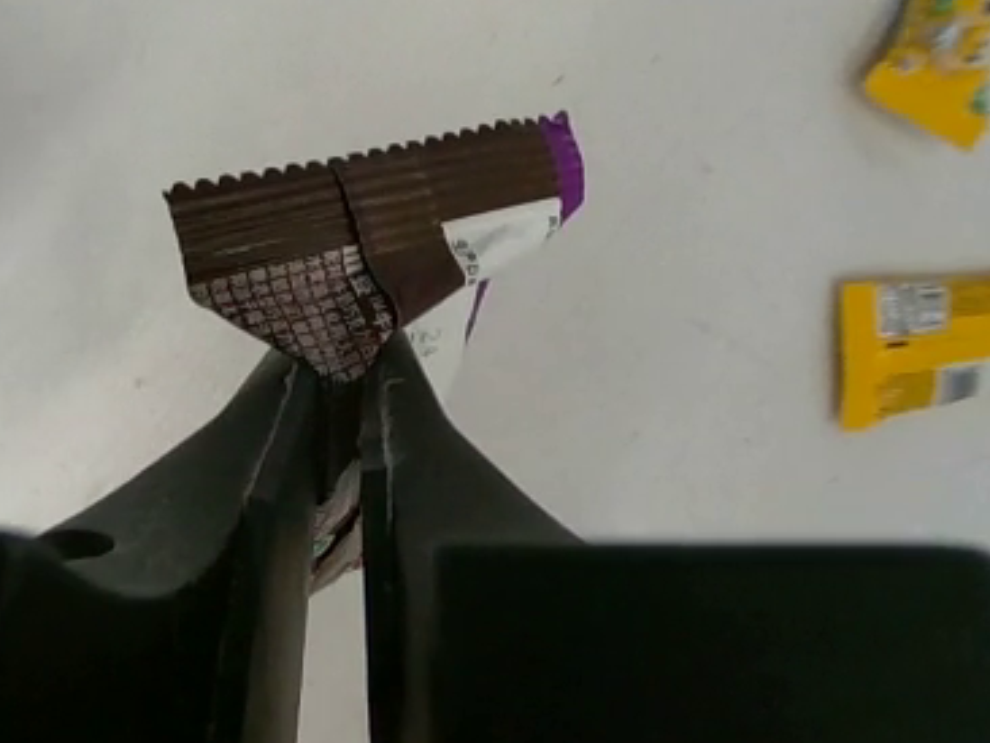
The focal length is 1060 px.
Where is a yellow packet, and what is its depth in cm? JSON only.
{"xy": [939, 341], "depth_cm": 48.3}
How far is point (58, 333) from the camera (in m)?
0.33
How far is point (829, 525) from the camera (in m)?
0.48
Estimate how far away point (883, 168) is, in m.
0.48
